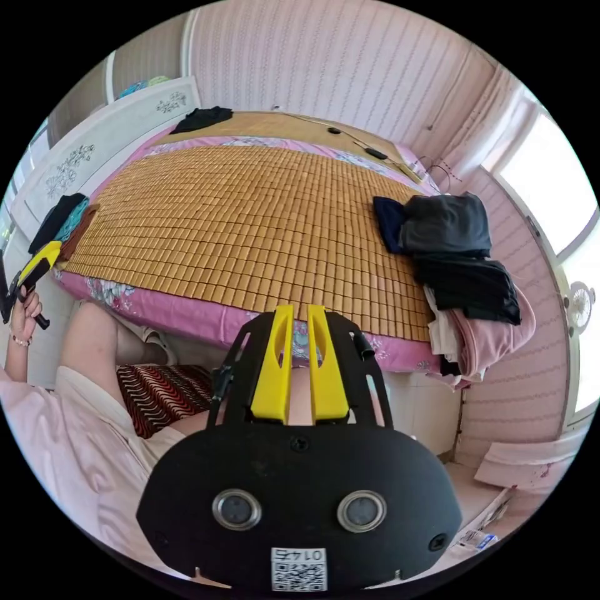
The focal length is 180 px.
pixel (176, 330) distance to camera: 14.7 inches.
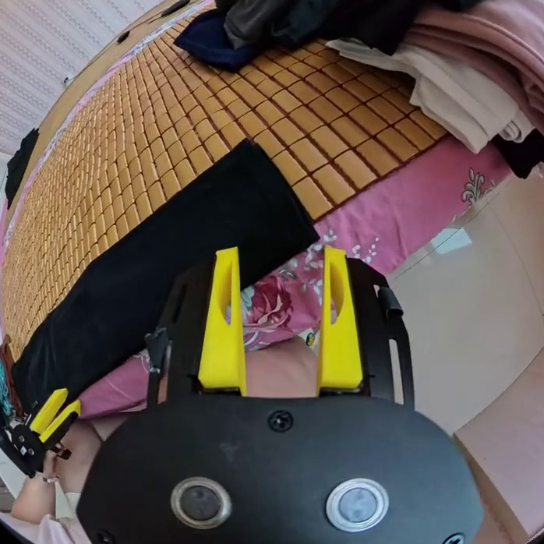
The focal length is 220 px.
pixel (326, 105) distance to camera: 7.5 inches.
